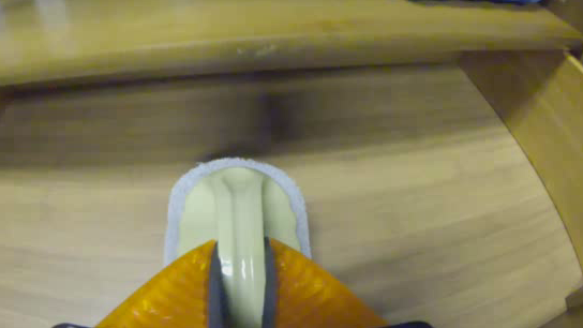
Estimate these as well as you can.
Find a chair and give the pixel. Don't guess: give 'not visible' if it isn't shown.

not visible

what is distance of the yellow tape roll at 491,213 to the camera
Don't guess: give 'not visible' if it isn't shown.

not visible

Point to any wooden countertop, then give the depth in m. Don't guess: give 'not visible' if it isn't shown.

194,27, 0.152 meters

